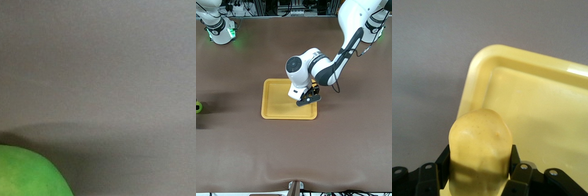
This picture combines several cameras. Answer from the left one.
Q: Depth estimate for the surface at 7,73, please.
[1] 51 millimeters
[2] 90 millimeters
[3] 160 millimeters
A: [3]
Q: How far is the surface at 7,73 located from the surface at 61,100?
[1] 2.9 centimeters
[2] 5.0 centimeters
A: [1]
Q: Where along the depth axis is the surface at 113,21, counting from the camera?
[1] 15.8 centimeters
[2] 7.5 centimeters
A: [1]
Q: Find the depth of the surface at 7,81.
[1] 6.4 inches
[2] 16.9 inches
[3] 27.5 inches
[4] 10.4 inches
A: [1]
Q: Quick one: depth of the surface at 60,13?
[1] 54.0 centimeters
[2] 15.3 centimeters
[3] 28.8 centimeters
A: [2]
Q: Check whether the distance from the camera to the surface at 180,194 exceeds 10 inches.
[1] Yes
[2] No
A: [2]
